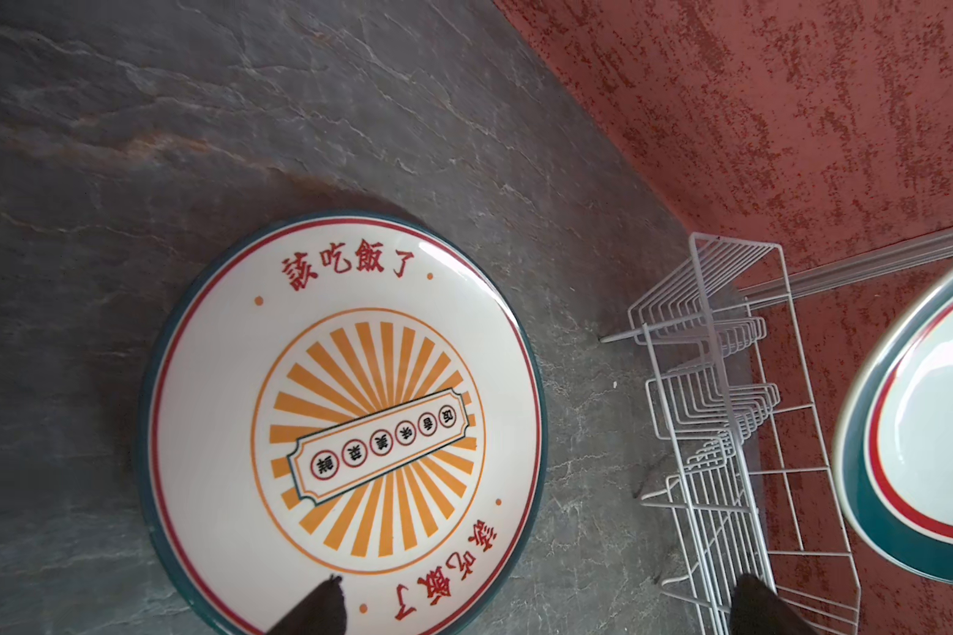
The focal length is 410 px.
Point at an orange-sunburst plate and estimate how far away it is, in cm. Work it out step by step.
Position in the image: (343, 438)
Edges: (144, 386), (540, 490)
Span in pixels = sqrt((540 - 144)^2 + (490 - 386)^2) = 409 px
Physical span: about 19.7 cm
Depth = focal length * physical span / span in pixels = 410 * 19.7 / 409 = 19.7 cm
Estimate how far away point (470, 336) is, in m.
0.268
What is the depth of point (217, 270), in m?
0.159
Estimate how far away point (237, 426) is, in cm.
17.1
